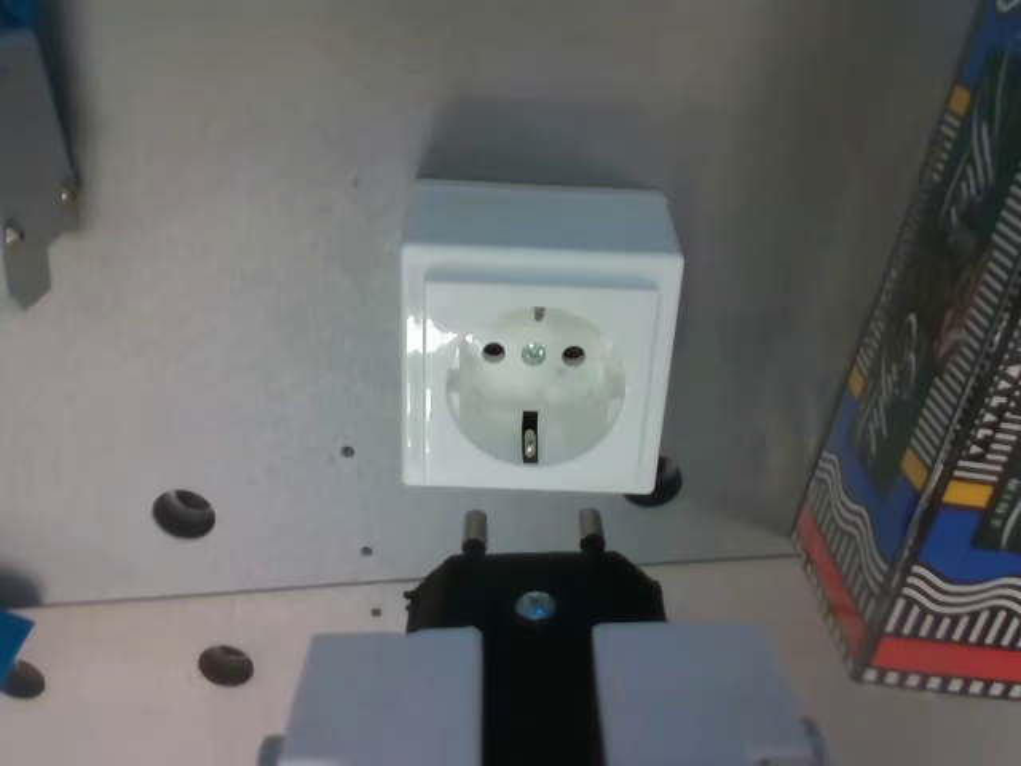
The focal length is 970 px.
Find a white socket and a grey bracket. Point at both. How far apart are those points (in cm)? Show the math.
White socket: at (541, 337), depth ≈ 22.6 cm
Grey bracket: at (35, 174), depth ≈ 22.0 cm
Difference across the image ≈ 12.0 cm
Depth difference = 22.6 − 22.0 = 0.6 cm
Total distance = √(difference across the image² + depth difference²) = √(12.0² + 0.6²) = 12.0 cm
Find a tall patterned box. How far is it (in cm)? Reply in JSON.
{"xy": [942, 447], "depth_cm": 21.3}
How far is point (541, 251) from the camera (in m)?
0.204
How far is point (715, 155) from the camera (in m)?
0.241
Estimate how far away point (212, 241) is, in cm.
25.0
